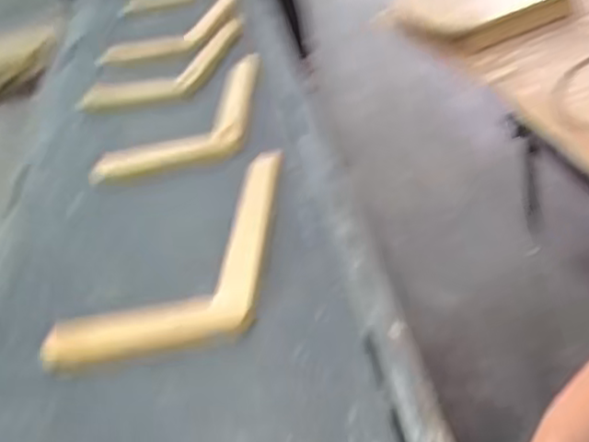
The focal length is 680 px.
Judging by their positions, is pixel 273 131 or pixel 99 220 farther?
pixel 273 131

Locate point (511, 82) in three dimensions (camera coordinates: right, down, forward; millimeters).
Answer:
(484, -309, 1498)

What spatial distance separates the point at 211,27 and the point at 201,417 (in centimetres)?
107.5

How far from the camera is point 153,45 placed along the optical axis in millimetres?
1646

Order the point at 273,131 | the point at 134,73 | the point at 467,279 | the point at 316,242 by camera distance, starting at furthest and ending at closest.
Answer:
the point at 467,279 > the point at 134,73 > the point at 273,131 > the point at 316,242

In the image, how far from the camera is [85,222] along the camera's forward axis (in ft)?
3.908

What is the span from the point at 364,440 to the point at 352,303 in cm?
21.9

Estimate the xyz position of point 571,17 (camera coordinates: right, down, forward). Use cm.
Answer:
(63.6, -46.9, 153.7)

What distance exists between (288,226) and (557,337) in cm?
85.6

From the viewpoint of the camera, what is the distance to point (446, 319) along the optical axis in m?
1.687

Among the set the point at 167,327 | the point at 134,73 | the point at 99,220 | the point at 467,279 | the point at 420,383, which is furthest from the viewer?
the point at 467,279

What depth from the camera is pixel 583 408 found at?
1.468 ft

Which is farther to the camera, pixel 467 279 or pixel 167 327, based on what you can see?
pixel 467 279

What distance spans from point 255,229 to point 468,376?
761mm

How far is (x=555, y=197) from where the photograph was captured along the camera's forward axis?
1.914 metres

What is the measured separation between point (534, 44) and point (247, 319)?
40.25 inches

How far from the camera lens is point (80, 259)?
3.949ft

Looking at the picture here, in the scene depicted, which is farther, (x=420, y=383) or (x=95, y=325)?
(x=95, y=325)

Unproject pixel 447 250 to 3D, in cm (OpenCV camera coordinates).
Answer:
(47.4, 9.3, 208.4)

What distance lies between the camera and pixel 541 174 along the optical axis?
1931 millimetres

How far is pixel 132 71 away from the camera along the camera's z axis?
1.757 metres

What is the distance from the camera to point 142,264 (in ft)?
3.983

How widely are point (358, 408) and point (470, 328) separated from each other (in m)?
0.912
